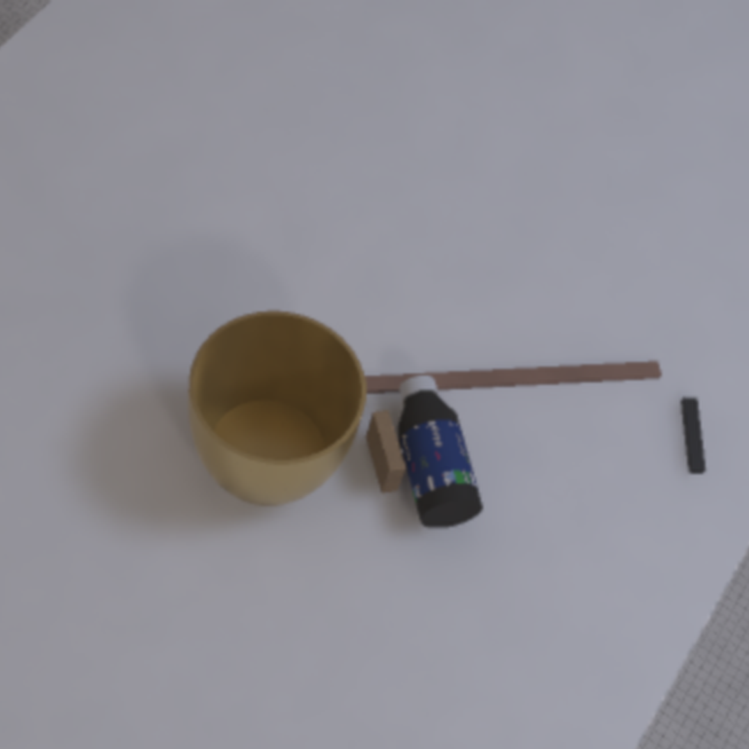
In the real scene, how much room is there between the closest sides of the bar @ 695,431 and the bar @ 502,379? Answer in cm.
3
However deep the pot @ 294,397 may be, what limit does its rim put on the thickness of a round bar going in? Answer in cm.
13
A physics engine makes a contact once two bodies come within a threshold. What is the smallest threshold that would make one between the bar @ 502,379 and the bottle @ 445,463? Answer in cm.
1
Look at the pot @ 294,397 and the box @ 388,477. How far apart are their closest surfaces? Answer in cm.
2
